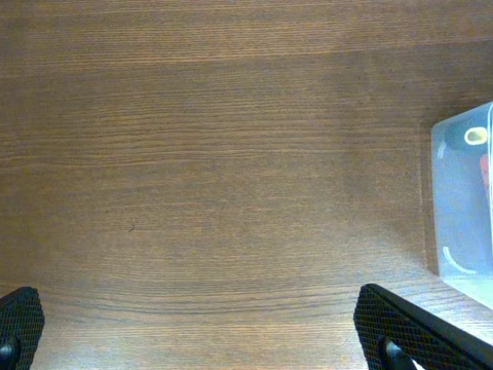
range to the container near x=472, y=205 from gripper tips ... 0.318 m
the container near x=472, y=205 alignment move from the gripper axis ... 0.245 m right; 0.074 m down
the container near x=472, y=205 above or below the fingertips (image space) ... above
